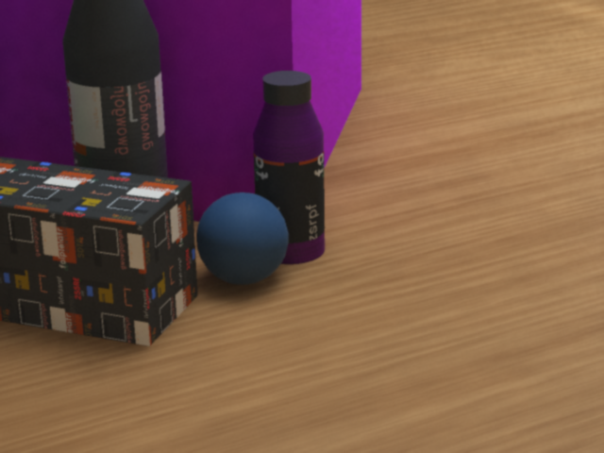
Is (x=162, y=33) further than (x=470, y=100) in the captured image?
No

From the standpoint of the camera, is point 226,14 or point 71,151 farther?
point 71,151

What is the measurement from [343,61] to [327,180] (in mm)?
131

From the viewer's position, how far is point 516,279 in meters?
0.833

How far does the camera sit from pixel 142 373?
737 millimetres

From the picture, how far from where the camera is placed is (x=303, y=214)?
33.30 inches

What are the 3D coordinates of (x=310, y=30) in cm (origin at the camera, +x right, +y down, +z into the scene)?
(0.6, -13.4, 92.0)

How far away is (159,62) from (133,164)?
66 mm

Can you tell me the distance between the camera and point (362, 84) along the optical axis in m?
1.189

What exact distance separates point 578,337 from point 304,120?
0.212 m

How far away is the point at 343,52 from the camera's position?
1069 millimetres

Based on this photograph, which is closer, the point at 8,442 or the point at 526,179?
the point at 8,442

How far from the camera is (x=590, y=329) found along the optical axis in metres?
0.773

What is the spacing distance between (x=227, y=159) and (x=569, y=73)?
43.4 cm

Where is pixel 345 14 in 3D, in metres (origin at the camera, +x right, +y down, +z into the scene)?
(0.035, -0.168, 1.067)

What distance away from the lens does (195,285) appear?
81.4 cm

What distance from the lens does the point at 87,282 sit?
2.496 ft
